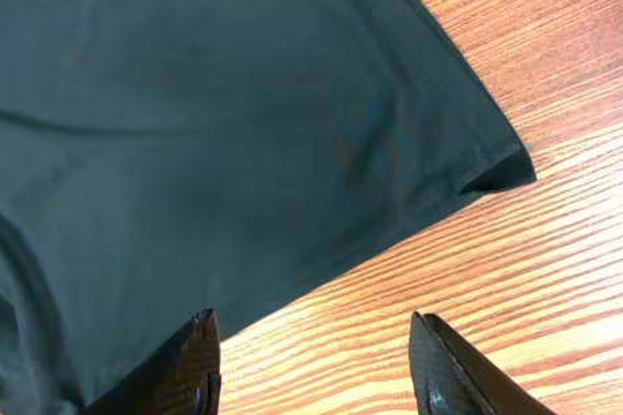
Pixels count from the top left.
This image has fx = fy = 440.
<question>State the lateral offset of the black fabric @ 198,112 with respect to the gripper tips.</question>
<answer>left 97mm</answer>
<question>Give the depth of the black fabric @ 198,112 relative to the camera.</question>
<answer>about 332mm</answer>
